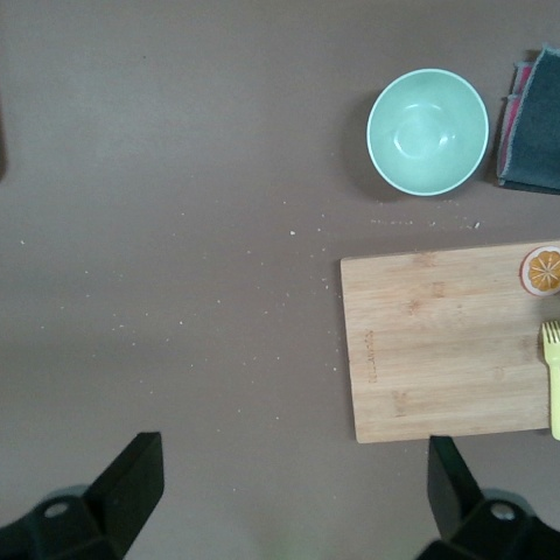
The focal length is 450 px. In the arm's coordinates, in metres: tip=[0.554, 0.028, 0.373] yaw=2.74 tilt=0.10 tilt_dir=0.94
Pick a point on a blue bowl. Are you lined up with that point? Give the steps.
Blue bowl: at (426, 134)
Where the gripper would land: (324, 264)
Offset right in the image ≈ 0.112 m
Offset up in the image ≈ 0.144 m
Image right, in the arm's axes = (cos(yaw), sin(yaw)) = (cos(2.74), sin(2.74)) = (-0.920, 0.391)
Image up, in the arm's axes = (-sin(yaw), cos(yaw)) = (-0.391, -0.920)
Move = offset right · image right + offset up · image up = 0.112 · (-0.920, 0.391) + 0.144 · (-0.391, -0.920) = (-0.159, -0.089) m
Goal = tip + move = (0.554, 0.028) + (-0.159, -0.089) = (0.395, -0.061) m
Distance to move = √((-0.159)² + (-0.089)²) = 0.182 m
Lined up (within 0.02 m)? 0.182 ≥ 0.02, so no
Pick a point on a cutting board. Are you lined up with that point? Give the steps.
Cutting board: at (441, 323)
Where the gripper would land: (324, 264)
Offset right in the image ≈ 0.136 m
Offset up in the image ≈ -0.068 m
Image right, in the arm's axes = (cos(yaw), sin(yaw)) = (cos(2.74), sin(2.74)) = (-0.920, 0.391)
Image up, in the arm's axes = (-sin(yaw), cos(yaw)) = (-0.391, -0.920)
Move = offset right · image right + offset up · image up = 0.136 · (-0.920, 0.391) + (-0.068) · (-0.391, -0.920) = (-0.099, 0.116) m
Goal = tip + move = (0.554, 0.028) + (-0.099, 0.116) = (0.455, 0.144) m
Distance to move = √((-0.099)² + 0.116²) = 0.153 m
Lined up (within 0.02 m)? 0.153 ≥ 0.02, so no
